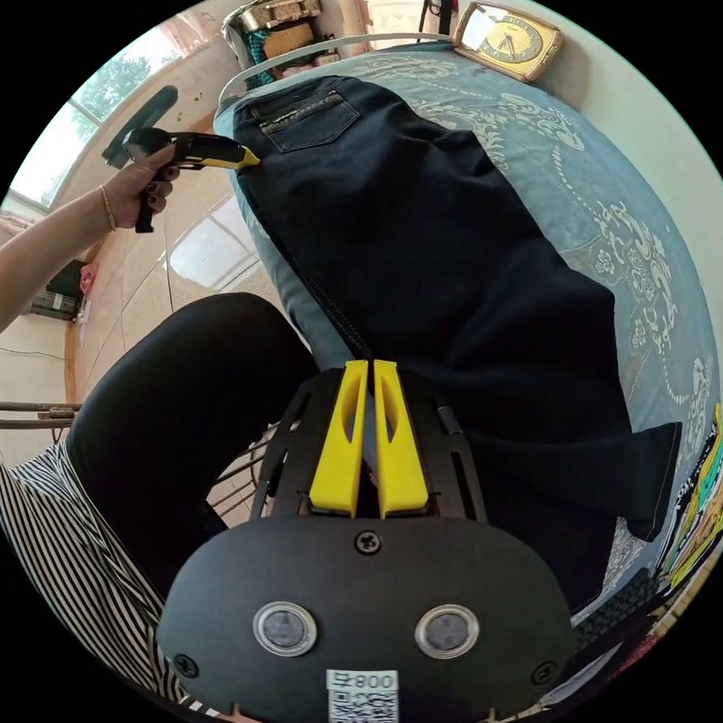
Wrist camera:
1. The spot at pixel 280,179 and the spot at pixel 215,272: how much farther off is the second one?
92.2 centimeters
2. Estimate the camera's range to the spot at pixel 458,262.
27.2 centimeters
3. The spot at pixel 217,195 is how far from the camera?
135.5 centimeters
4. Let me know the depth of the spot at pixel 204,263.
127.4 centimeters
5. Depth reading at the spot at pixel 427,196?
28.4 centimeters
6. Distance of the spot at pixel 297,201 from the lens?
31.2 centimeters
